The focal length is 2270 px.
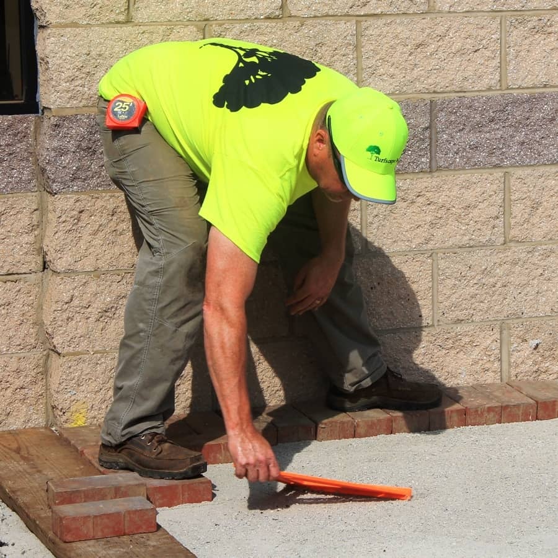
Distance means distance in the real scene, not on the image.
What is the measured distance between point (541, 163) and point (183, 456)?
2631mm

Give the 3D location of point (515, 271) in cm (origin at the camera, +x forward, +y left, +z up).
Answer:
(966, -101, 3)

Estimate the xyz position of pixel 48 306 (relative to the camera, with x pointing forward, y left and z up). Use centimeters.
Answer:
(873, 89, -11)

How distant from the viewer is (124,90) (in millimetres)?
7969

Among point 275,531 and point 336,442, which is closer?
point 275,531

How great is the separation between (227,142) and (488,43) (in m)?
2.61

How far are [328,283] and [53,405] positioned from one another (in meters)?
1.26

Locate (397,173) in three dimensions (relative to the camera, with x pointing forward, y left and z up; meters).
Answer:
(9.23, -0.48, 0.43)

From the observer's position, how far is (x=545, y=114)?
953 cm

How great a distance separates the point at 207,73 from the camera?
299 inches

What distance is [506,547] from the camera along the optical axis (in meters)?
6.78

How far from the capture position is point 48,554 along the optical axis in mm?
6820

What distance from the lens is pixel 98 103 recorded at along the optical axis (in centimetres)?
827

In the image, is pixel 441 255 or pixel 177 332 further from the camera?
pixel 441 255

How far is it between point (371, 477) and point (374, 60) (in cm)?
193

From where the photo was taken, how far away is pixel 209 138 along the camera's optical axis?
7.32 m

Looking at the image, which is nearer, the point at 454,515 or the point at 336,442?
the point at 454,515

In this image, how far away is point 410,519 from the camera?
284 inches

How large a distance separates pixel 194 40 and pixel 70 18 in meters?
0.54

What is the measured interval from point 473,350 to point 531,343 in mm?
286

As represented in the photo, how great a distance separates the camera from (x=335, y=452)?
334 inches
